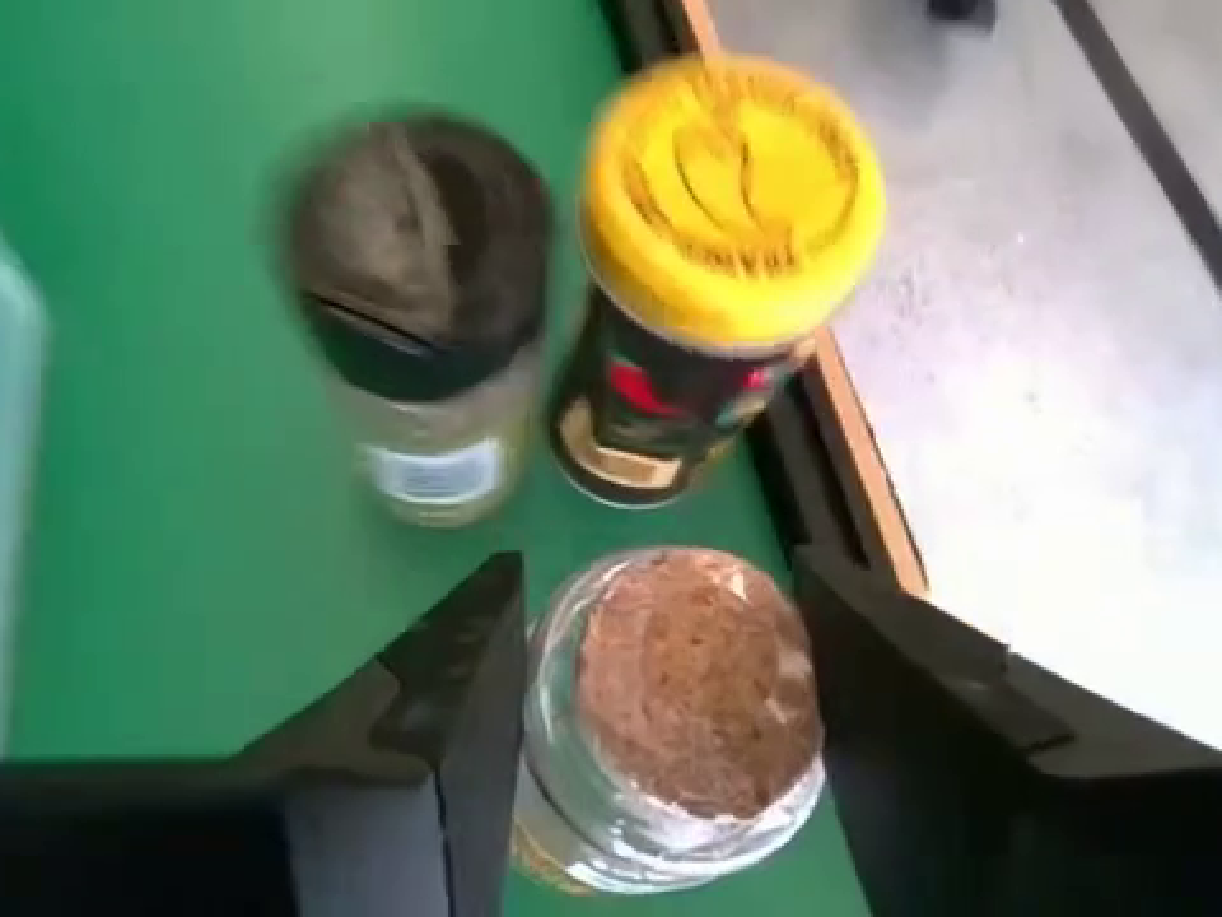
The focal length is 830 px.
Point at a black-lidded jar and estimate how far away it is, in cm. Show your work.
Pixel: (421, 220)
Edges: (298, 310), (539, 328)
Apparent size = sqrt((539 - 298)^2 + (328 - 310)^2) = 242 px
True size ≈ 3.8 cm
Distance from the camera = focal length * true size / apparent size = 830 * 3.8 / 242 = 13.0 cm
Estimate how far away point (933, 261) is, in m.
1.33
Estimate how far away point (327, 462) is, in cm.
22.6
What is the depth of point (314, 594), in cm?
21.4
